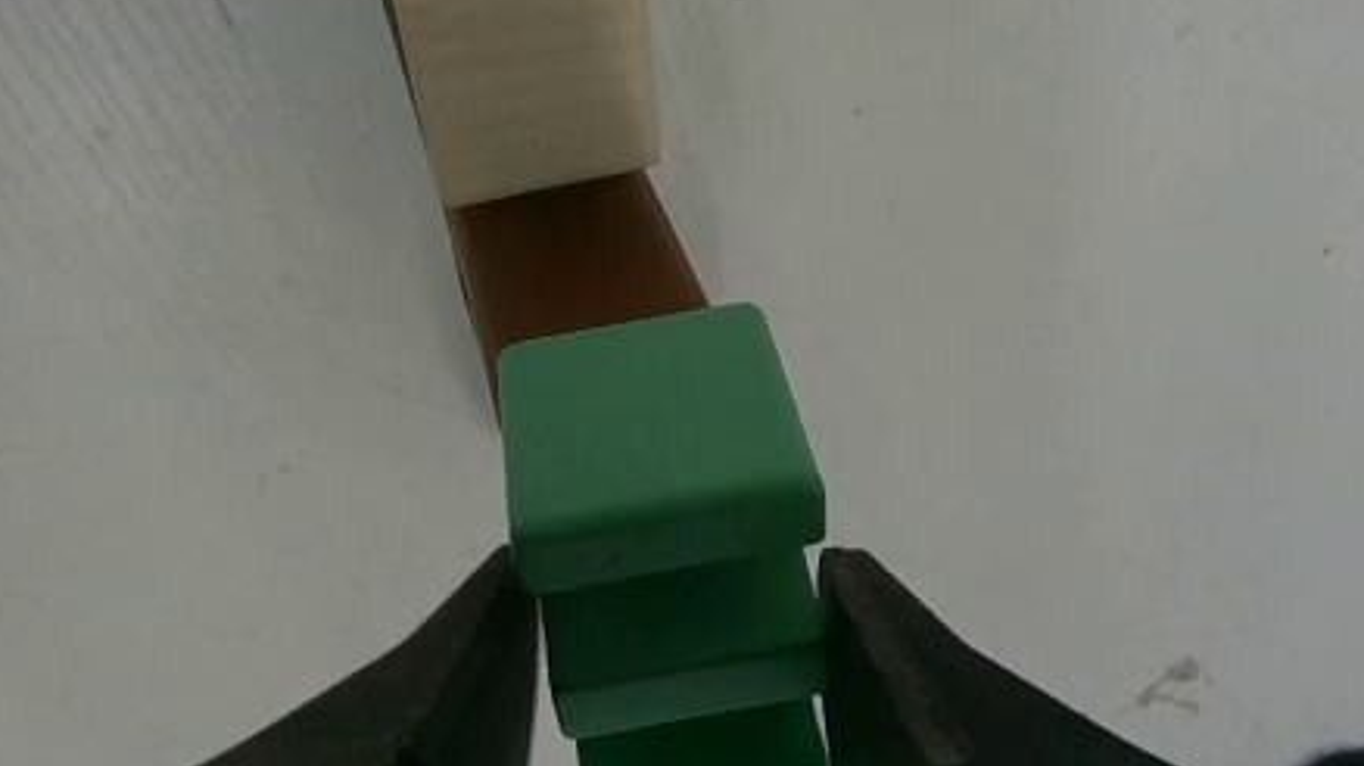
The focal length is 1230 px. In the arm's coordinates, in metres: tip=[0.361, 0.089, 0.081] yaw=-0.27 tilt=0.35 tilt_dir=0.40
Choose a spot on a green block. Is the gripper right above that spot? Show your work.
Green block: pixel (655, 443)
Spot straight below the gripper: (689, 540)
Error right in the picture ≈ -0.007 m
Error up in the picture ≈ 0.027 m
Picture right, in the arm's axes = (cos(yaw), sin(yaw)) = (cos(-0.27), sin(-0.27)) = (0.964, -0.267)
Picture up, in the arm's axes = (-sin(yaw), cos(yaw)) = (0.267, 0.964)
Move = error right × picture right + error up × picture up = -0.007 × (0.964, -0.267) + 0.027 × (0.267, 0.964) = (0.000, 0.028) m
Target = tip + move = (0.361, 0.089) + (0.000, 0.028) = (0.361, 0.117) m
Distance to move = √(0.000² + 0.028²) = 0.028 m
Lined up (within 0.02 m)? 0.028 ≥ 0.02, so no
